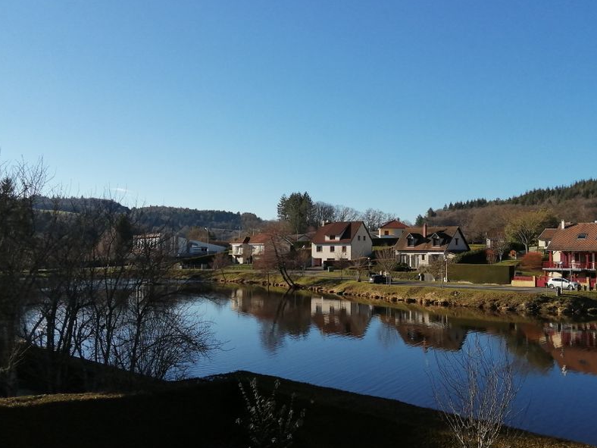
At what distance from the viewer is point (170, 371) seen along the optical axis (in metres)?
17.1

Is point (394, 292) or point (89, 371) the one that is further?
point (394, 292)

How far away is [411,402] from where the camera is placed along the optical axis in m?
16.6

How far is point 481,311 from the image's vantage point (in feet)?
124

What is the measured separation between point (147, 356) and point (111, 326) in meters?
1.58

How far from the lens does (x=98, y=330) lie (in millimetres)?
15363

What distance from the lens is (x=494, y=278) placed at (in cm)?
4869

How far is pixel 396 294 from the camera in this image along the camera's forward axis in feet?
152

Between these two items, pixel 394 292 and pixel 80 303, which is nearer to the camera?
pixel 80 303

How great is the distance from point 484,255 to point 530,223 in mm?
13664

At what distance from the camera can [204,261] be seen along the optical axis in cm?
8009

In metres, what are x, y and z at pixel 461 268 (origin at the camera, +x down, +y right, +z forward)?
(4.86, 17.63, 52.06)

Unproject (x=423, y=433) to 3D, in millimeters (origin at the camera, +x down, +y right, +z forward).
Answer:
(3576, 2133, 8231)

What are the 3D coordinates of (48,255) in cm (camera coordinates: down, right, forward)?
(95, -734, 1478)

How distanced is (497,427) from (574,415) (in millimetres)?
10415

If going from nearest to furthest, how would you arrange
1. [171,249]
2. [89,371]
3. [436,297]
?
[89,371] < [171,249] < [436,297]

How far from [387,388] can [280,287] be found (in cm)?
4163

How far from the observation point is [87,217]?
16593 millimetres

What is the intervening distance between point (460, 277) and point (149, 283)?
4258cm

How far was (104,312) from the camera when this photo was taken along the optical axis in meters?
15.6

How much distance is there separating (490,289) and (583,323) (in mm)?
10529

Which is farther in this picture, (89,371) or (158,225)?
(158,225)

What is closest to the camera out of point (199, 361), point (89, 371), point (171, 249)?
point (89, 371)
